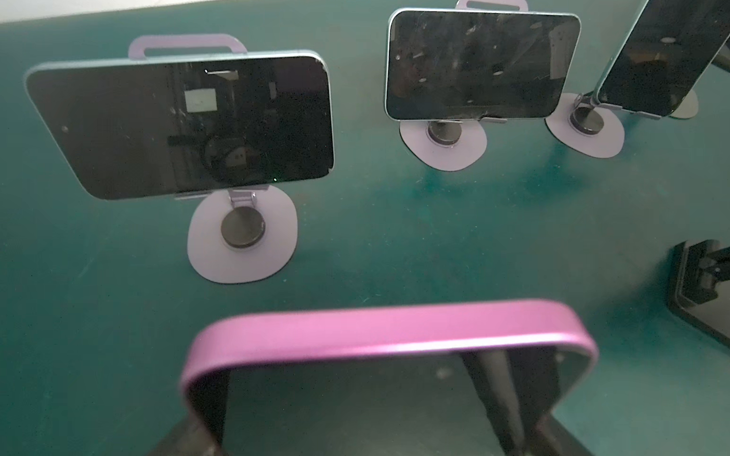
1. Next: the point at x=270, y=192 or the point at x=18, y=7, which is closer to the camera?
The point at x=270, y=192
2. I want to know how far the point at x=608, y=390 is from the camera.
0.222 m
3. Is it more than 0.024 m from the camera to the point at x=520, y=390? True or false?
True
4. closer to camera: the point at x=515, y=180 or the point at x=119, y=276?
The point at x=119, y=276
5. Distance of the point at x=295, y=298 from the lens?
0.235 m
